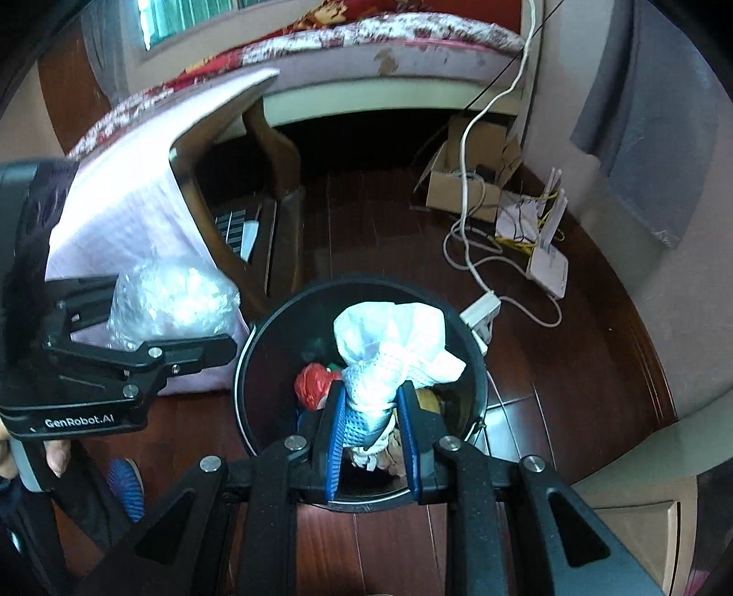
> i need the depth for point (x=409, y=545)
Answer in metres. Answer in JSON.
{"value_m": 0.344}
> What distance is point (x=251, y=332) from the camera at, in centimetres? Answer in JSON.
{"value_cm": 28.1}
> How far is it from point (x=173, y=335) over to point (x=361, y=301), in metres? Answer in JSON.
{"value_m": 0.242}
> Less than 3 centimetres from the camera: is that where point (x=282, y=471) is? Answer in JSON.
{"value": false}
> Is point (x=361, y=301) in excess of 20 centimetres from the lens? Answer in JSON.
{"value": true}
